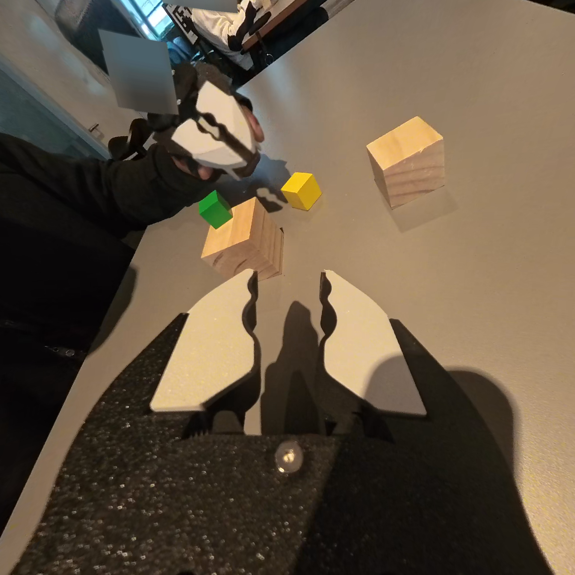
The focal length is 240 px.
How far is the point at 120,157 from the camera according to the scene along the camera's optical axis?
0.52 metres

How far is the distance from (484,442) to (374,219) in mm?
172

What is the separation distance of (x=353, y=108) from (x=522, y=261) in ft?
0.90

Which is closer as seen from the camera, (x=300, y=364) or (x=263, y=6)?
(x=300, y=364)

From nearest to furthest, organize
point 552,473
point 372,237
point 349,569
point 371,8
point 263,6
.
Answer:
1. point 349,569
2. point 552,473
3. point 372,237
4. point 371,8
5. point 263,6

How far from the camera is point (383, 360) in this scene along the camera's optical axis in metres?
0.07

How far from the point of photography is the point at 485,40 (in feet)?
0.79

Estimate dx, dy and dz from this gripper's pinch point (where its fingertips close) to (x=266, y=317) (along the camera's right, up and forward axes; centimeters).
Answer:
(-1.7, -3.6, 5.9)

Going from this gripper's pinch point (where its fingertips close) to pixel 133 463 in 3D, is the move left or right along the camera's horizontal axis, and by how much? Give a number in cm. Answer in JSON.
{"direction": "left", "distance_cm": 3.2}

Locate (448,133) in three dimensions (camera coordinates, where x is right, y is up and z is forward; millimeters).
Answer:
(136, 130, 204)

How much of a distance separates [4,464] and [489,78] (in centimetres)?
58.7

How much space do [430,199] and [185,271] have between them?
0.27 metres

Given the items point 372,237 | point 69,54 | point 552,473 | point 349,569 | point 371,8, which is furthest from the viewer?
point 69,54

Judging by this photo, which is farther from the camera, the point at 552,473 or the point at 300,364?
the point at 300,364

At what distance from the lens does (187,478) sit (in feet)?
0.15

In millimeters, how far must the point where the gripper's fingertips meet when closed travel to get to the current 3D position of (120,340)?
271

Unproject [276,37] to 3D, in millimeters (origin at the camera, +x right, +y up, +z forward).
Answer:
(-67, 1527, 1474)

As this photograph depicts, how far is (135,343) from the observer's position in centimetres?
28.1

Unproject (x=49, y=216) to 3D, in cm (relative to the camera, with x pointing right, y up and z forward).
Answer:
(-33.1, 9.9, 33.5)

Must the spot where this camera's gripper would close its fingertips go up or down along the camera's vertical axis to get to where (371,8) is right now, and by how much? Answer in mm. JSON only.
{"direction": "up", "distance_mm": 514}

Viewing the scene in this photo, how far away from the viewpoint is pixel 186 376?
0.07 metres

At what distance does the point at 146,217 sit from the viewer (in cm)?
44.0

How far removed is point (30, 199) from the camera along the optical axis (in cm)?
32.4

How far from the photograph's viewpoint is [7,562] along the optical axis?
20.6cm

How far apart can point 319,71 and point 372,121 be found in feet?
0.84

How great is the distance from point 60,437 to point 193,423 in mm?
322

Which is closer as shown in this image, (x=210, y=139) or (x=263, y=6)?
(x=210, y=139)
